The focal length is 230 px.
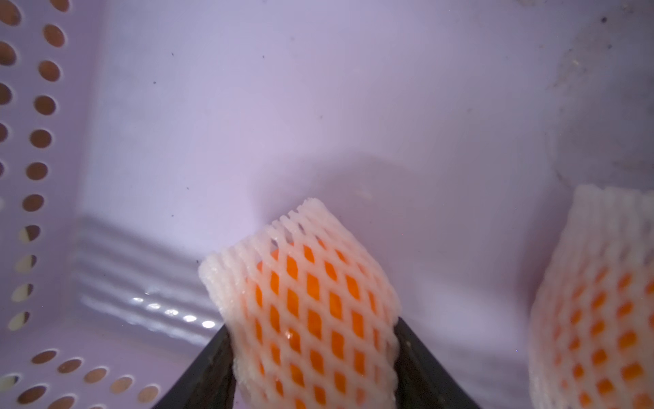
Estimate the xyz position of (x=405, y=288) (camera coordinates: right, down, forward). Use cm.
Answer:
(4.7, 4.3, 12.0)

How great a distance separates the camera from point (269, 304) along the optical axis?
0.271 ft

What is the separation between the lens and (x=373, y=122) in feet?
0.366

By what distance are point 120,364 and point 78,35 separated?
15.6cm

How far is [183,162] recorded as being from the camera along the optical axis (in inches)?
4.69

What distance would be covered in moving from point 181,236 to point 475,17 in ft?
0.571

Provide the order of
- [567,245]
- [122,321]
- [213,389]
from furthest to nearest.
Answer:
[122,321] → [567,245] → [213,389]

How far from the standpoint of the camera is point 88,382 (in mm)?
114

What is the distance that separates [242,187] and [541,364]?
156 mm

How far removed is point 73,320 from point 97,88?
12.3cm

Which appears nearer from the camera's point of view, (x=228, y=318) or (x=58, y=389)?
(x=228, y=318)

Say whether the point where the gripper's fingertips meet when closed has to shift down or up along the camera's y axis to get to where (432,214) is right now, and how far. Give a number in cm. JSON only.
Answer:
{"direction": "up", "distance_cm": 4.4}

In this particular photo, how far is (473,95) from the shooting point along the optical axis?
107 millimetres

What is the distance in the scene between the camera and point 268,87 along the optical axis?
0.113m

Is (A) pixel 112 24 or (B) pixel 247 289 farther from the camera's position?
(A) pixel 112 24

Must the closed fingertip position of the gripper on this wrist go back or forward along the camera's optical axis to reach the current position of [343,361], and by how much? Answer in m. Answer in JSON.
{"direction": "back", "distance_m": 0.025}

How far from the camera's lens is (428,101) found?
0.109 metres

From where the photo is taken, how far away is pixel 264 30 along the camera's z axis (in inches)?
4.33

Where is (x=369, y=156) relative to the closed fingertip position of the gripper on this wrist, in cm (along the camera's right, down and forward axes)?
(2.6, -7.1, 1.8)

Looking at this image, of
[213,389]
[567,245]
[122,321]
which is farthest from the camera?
[122,321]

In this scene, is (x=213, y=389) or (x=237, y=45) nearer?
(x=213, y=389)

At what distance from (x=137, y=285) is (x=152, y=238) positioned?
0.094ft

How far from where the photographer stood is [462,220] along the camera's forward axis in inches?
4.47

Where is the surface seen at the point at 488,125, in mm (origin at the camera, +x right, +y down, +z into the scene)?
(82, -33, 108)

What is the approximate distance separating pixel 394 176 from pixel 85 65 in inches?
6.25

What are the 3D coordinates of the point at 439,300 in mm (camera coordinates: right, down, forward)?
(64, 48, 119)

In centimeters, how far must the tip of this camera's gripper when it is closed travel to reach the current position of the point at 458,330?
7.9
